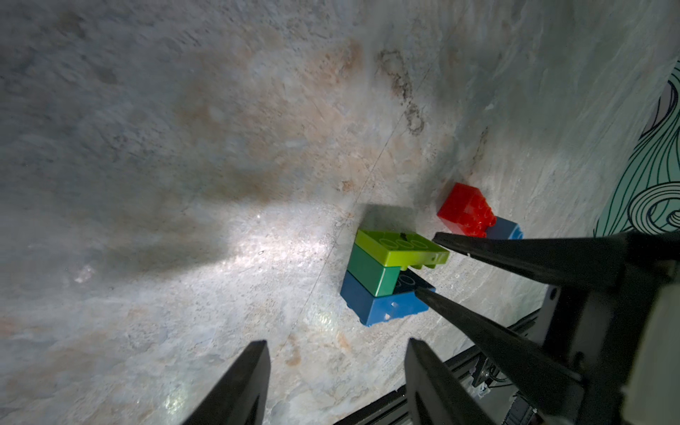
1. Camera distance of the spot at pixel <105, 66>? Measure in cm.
~8.0 cm
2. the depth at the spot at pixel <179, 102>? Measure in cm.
~9.2 cm
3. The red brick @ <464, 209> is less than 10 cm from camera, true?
no
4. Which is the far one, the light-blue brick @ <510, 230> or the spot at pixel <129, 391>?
the light-blue brick @ <510, 230>
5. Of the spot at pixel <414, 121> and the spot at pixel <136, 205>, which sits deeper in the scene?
the spot at pixel <414, 121>
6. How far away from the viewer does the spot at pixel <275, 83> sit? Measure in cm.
~10.7 cm
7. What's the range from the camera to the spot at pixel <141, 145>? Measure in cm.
~9.1 cm
